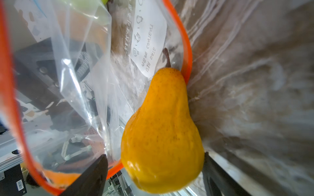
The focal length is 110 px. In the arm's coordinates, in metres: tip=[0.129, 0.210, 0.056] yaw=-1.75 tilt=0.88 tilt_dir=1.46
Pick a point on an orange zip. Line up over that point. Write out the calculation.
Orange zip: pixel (186, 42)
Where the gripper would land: (155, 159)
Offset right in the picture ≈ -0.014 m (measured parallel to the ground, though from here the point appears right of the landing spot)
Offset up in the picture ≈ 0.083 m
Picture right, in the arm's axes = (cos(yaw), sin(yaw)) = (cos(-1.75), sin(-1.75)) = (-0.178, -0.984)
Picture up, in the arm's axes = (-sin(yaw), cos(yaw)) = (0.984, -0.178)
Move = offset right × picture right + offset up × picture up = -0.014 × (-0.178, -0.984) + 0.083 × (0.984, -0.178) = (0.084, -0.001) m
Target = tip + move = (0.129, 0.210) + (0.084, -0.001) = (0.213, 0.209) m
Distance to move = √(0.084² + (-0.001)²) = 0.084 m
Already lined up (within 0.02 m)? 0.084 ≥ 0.02, so no
